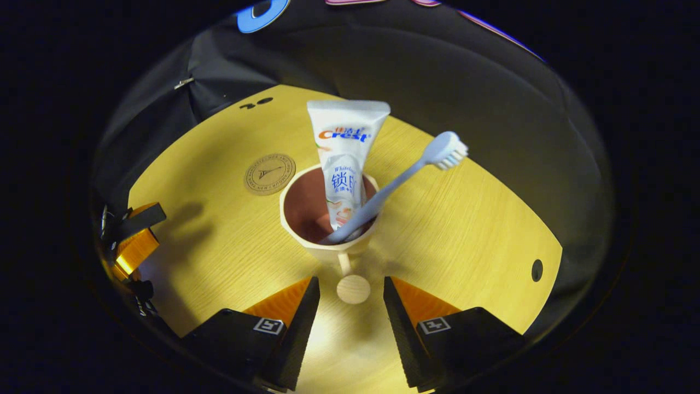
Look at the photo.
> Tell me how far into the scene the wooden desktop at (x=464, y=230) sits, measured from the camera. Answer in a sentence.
The wooden desktop at (x=464, y=230) is at a depth of 0.207 metres.
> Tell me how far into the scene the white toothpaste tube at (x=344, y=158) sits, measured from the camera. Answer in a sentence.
The white toothpaste tube at (x=344, y=158) is at a depth of 0.107 metres.
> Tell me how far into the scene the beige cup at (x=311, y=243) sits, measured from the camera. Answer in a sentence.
The beige cup at (x=311, y=243) is at a depth of 0.101 metres.
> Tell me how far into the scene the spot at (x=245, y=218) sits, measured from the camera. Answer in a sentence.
The spot at (x=245, y=218) is at a depth of 0.213 metres.
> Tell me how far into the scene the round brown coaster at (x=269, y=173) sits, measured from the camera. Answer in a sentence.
The round brown coaster at (x=269, y=173) is at a depth of 0.257 metres.
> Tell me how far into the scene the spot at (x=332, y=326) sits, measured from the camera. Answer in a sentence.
The spot at (x=332, y=326) is at a depth of 0.143 metres.
